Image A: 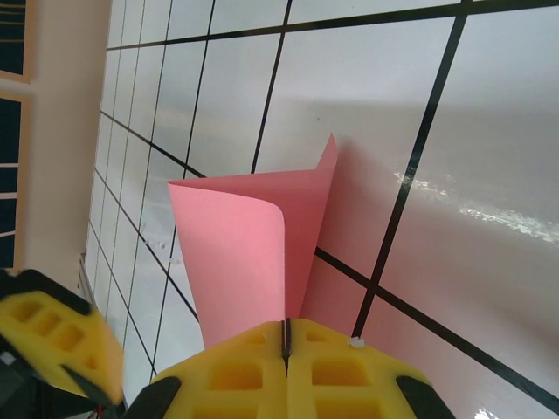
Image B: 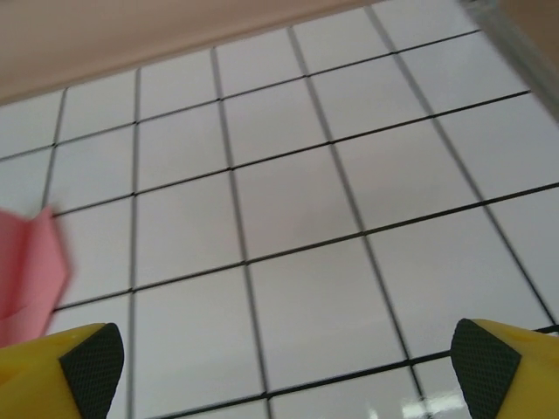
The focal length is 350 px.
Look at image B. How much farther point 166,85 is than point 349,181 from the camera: 10 cm.
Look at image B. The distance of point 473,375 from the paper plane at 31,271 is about 36 cm.
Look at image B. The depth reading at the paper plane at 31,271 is 32 cm.
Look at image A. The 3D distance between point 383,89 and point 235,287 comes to 10 cm.
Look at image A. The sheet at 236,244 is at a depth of 13 cm.
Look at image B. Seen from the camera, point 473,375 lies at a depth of 8 cm.
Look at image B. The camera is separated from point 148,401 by 25 cm.
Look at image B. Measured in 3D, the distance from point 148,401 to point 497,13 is 52 cm.
